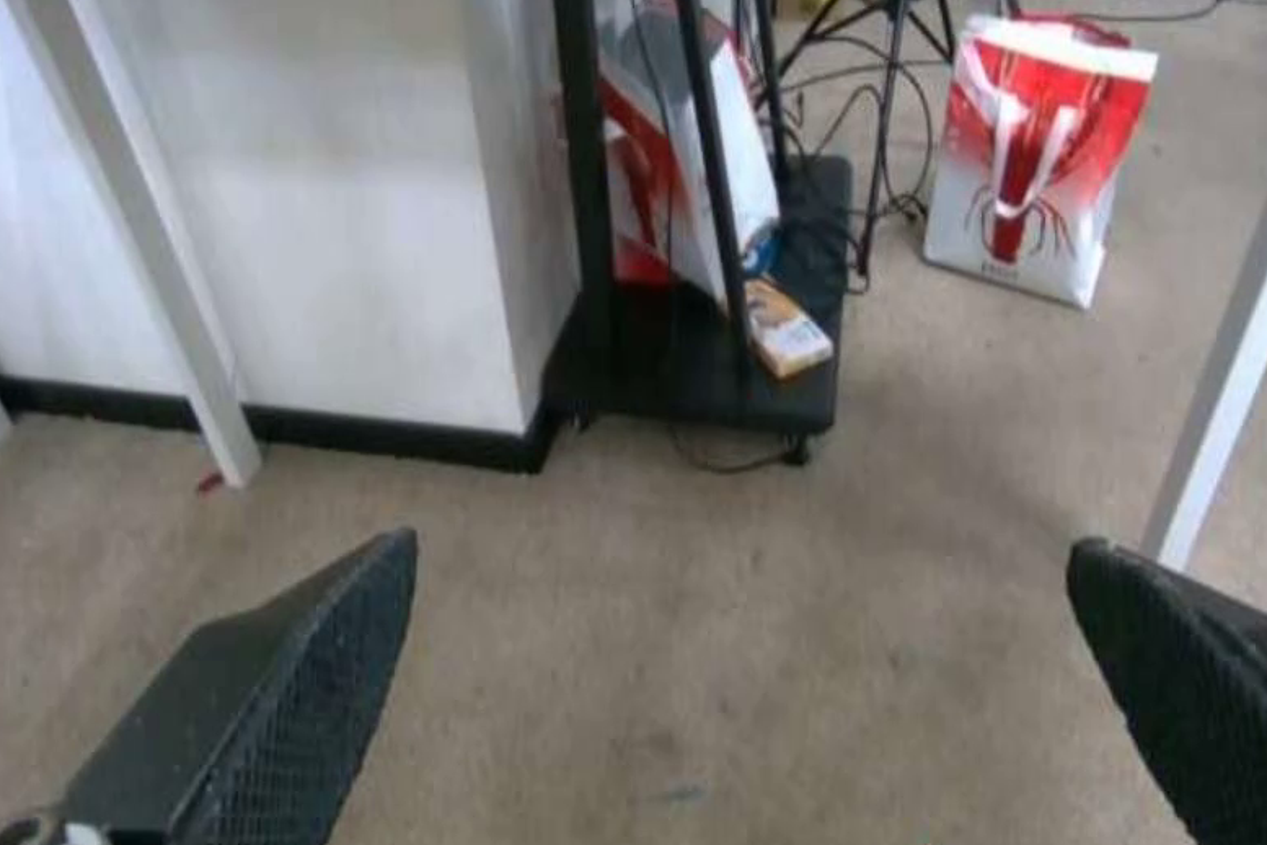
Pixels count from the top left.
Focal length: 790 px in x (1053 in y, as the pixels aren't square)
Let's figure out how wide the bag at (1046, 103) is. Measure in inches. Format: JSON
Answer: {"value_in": 10.1}
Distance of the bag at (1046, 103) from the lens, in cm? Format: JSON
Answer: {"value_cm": 116.9}
